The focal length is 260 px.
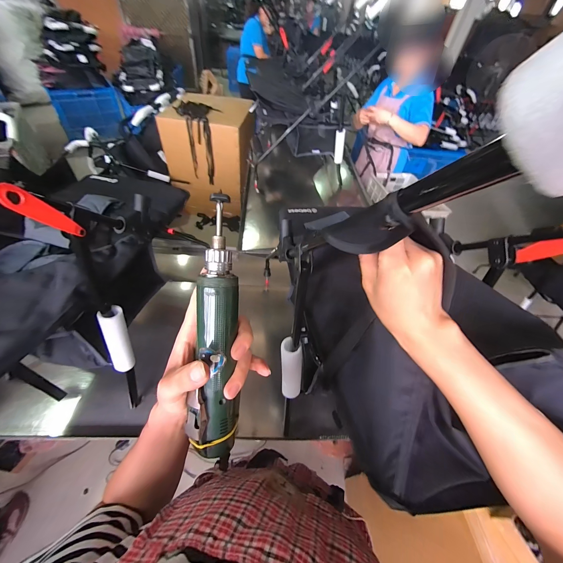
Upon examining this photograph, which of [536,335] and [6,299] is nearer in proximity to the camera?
[536,335]

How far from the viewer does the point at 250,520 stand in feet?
0.790

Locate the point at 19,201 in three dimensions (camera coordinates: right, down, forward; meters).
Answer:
(-0.342, -0.104, 0.335)

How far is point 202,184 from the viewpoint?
2130 millimetres

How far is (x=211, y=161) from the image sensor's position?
201.4 centimetres

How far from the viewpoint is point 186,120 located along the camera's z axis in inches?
72.30

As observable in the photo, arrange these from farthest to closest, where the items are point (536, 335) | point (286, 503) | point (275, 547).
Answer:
point (536, 335)
point (286, 503)
point (275, 547)

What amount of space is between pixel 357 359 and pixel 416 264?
154 millimetres

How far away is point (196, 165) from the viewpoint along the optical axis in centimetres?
202.5

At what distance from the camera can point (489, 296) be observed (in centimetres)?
44.9

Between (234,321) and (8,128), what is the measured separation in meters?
2.267

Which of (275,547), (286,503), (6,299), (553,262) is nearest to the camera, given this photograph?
(275,547)

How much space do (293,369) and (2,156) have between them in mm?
2306

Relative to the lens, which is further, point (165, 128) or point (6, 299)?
point (165, 128)

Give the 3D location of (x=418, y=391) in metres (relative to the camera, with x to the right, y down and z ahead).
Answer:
(0.143, 0.114, 0.267)

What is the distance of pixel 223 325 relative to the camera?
24.7 centimetres

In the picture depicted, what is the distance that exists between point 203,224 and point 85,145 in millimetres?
1037

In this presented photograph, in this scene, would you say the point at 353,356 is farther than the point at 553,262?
No

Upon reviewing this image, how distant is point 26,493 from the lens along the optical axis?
3.364 ft

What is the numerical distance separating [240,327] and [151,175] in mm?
2121

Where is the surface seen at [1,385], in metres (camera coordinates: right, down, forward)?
(-0.726, 0.270, 0.666)

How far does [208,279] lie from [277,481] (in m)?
0.277

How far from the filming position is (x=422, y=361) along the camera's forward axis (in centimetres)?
25.0
